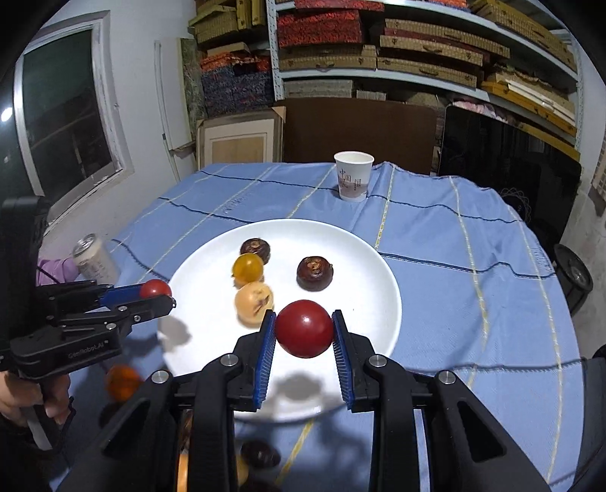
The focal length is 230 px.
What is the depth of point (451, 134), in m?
0.839
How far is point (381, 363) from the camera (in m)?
0.076
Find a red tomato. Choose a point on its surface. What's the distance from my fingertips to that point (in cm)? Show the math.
Where the fingertips would meet: pixel (306, 322), depth ≈ 12.9 cm
Red tomato: pixel (303, 325), depth ≈ 10.6 cm
Ahead = object depth - fingertip depth = 10.6 - 12.9 = -2.3 cm
Right of the fingertips ≈ -0.1 cm
Down from the fingertips ≈ -0.5 cm
Total distance = sqrt(ahead^2 + right^2 + down^2) = sqrt((-2.3)^2 + (-0.1)^2 + (-0.5)^2) = 2.4 cm
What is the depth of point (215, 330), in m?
0.231
